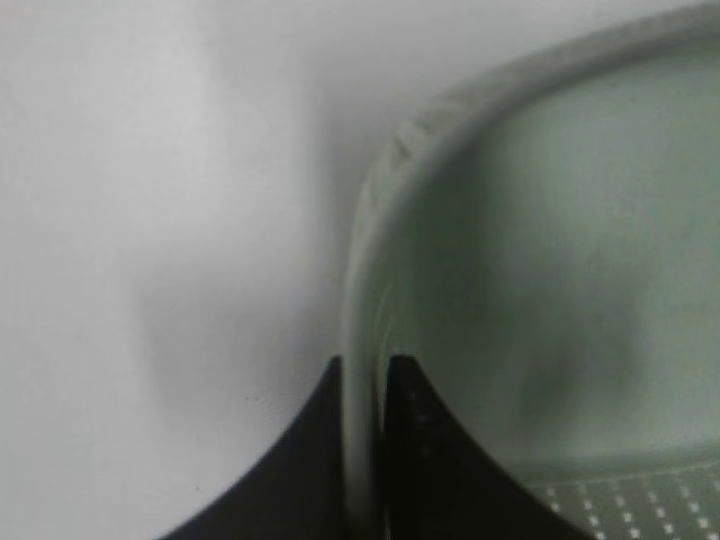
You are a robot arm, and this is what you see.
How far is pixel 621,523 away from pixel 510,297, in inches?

The vector from pixel 621,523 to pixel 510,297 has a length of 3.3 in.

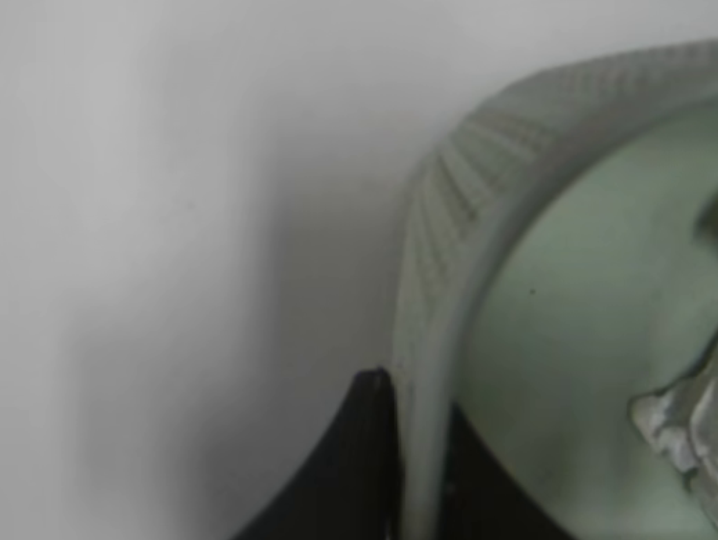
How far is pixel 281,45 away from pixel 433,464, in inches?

The vector from pixel 281,45 to pixel 433,464 has a length of 5.0 in.

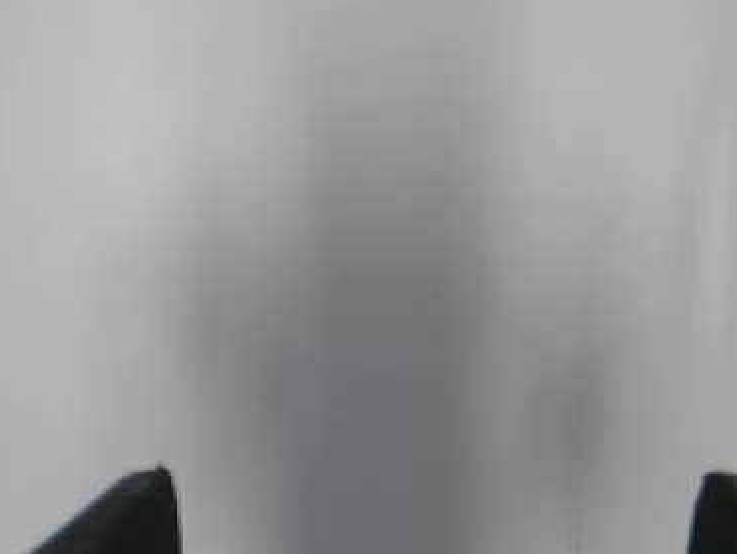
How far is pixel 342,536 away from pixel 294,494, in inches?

The vector from pixel 342,536 to pixel 294,494 has a length of 0.7 in.

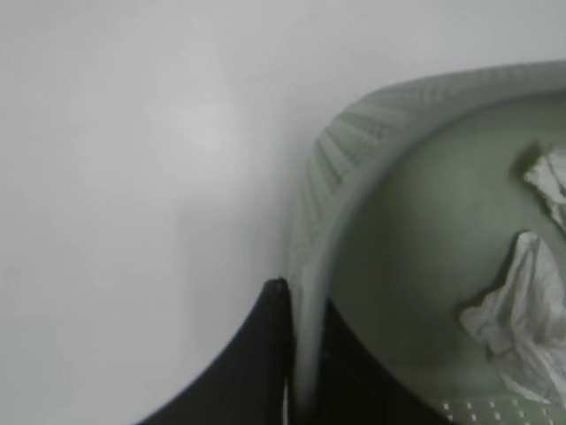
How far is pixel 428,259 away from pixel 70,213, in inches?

The vector from pixel 428,259 to pixel 70,213 has a length of 7.2 in.

